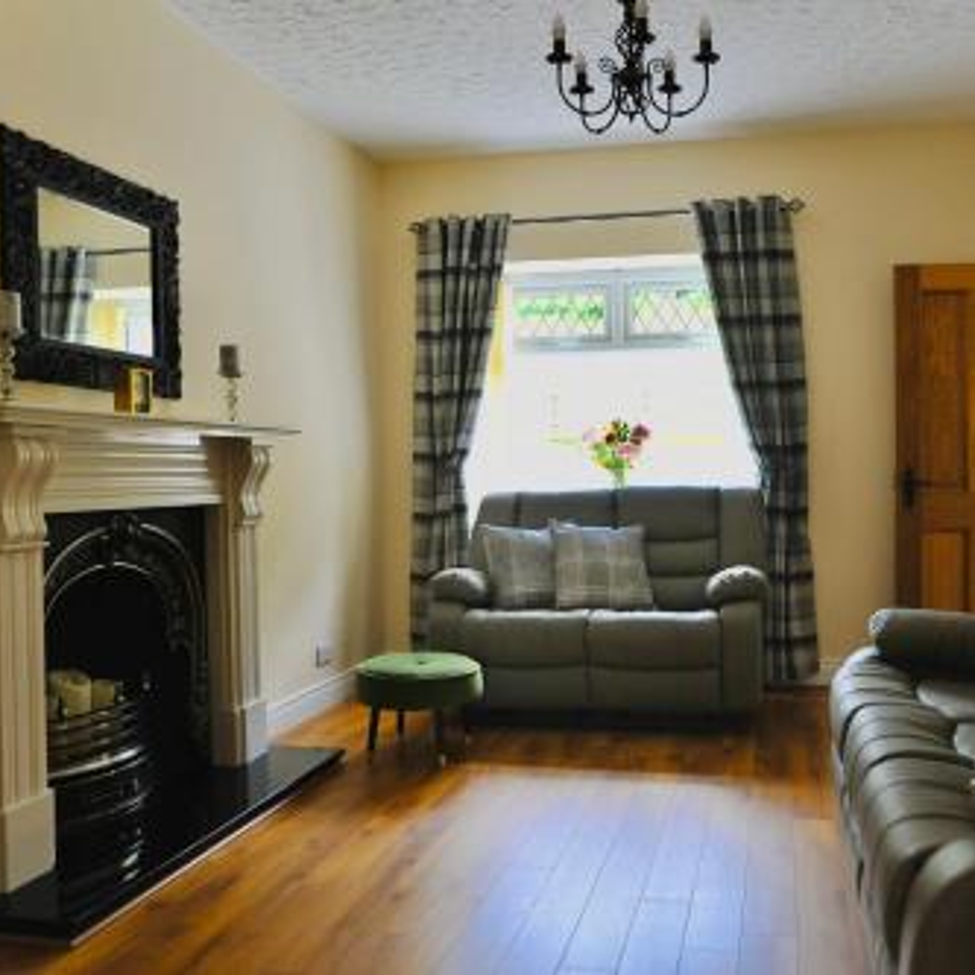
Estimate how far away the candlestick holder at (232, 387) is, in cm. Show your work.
Opposite edges: (226, 342), (236, 423)
Actual span: about 29.3 cm
Apparent span = sqrt((236 - 226)^2 + (423 - 342)^2) = 82 px
Focal length: about 1010 px
Distance = focal length * actual span / apparent span = 1010 * 29.3 / 82 = 360.9 cm
